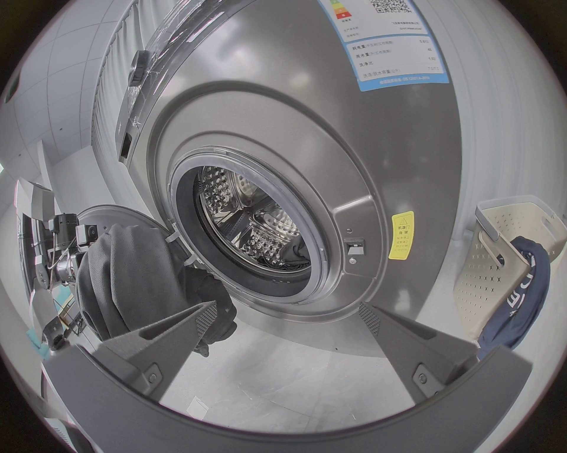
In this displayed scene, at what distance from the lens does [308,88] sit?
0.277 feet

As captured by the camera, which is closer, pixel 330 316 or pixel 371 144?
pixel 371 144

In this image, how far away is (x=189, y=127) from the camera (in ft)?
0.493

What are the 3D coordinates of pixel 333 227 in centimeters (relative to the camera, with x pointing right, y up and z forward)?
(5.1, -0.1, 15.5)

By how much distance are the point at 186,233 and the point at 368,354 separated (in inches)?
23.24

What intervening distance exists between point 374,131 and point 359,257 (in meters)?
0.125

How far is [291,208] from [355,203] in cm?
6.2

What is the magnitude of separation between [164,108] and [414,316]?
0.457m

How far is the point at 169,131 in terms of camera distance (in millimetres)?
164

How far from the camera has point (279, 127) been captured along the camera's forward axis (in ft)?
0.379

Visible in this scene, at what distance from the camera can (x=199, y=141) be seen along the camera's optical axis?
158 mm

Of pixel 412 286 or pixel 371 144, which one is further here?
pixel 412 286

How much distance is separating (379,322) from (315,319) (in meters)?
0.257

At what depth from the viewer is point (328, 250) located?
173 mm

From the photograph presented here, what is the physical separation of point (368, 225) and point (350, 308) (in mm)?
159

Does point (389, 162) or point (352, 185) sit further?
point (352, 185)

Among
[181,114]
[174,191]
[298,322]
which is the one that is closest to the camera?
[181,114]

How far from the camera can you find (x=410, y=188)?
9.5cm

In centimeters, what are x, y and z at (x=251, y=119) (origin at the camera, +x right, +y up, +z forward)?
(-2.9, 9.7, 12.0)

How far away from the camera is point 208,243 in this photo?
36.4cm

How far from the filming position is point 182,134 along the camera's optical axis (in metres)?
0.160

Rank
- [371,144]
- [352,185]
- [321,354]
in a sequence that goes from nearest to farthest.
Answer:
[371,144] < [352,185] < [321,354]

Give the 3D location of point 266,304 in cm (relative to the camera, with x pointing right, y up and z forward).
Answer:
(-4.4, -19.7, 36.2)
